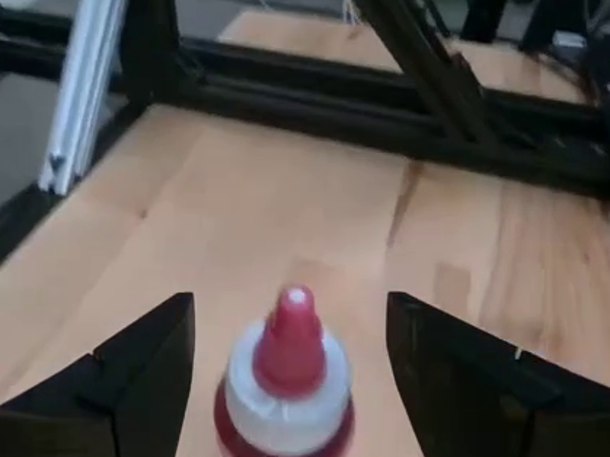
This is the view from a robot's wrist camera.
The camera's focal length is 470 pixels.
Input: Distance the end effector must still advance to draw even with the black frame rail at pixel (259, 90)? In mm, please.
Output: 263 millimeters.
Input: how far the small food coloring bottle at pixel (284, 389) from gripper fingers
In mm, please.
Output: 20 millimeters.
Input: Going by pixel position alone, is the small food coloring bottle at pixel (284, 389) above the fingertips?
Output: No.
